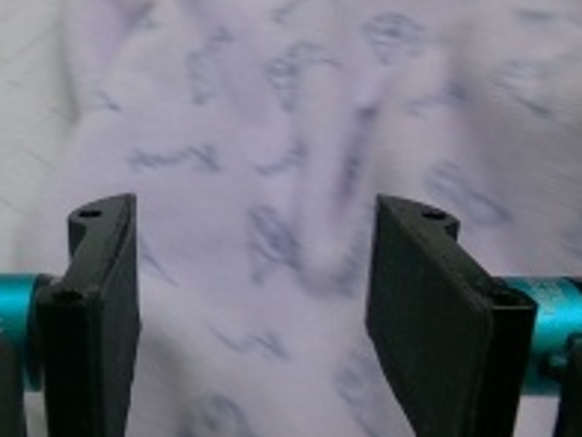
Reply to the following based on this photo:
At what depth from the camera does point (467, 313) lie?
81 millimetres

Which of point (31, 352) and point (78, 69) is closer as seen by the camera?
point (31, 352)

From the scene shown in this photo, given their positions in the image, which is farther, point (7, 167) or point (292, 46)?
point (292, 46)

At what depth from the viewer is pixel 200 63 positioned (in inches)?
9.44

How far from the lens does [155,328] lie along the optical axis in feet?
0.543

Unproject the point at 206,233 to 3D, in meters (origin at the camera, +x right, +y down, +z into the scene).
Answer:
(-0.026, 0.004, 0.196)

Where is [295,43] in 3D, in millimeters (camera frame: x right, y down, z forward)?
(1, -69, 256)

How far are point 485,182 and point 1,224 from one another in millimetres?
157

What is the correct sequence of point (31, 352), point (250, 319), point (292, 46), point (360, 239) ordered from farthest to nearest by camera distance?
1. point (292, 46)
2. point (360, 239)
3. point (250, 319)
4. point (31, 352)

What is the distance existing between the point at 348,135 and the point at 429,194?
35mm

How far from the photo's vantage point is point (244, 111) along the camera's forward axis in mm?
229

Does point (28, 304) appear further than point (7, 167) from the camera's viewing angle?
No

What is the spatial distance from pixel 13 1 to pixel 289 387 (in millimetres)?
194

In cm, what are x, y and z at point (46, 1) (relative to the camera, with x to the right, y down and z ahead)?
(-10.1, -9.0, 25.3)

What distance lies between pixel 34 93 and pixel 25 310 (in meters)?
0.170

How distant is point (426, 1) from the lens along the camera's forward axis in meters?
0.278

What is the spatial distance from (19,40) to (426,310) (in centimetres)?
21.0

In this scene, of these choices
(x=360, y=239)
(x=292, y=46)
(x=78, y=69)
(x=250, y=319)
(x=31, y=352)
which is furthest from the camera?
(x=292, y=46)

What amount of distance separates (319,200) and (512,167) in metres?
0.065

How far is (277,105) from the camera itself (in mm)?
234

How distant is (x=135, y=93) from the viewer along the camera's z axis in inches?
8.76

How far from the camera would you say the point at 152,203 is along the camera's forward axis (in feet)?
0.648

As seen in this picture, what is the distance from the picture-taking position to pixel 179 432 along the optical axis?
6.00 inches
